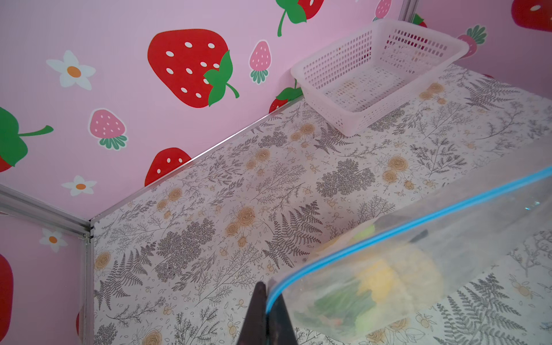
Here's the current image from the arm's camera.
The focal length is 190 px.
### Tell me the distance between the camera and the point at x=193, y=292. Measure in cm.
about 39 centimetres

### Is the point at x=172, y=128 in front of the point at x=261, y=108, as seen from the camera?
yes

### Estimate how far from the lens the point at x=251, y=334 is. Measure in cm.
about 6 centimetres

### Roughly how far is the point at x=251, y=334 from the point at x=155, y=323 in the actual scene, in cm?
about 43 centimetres

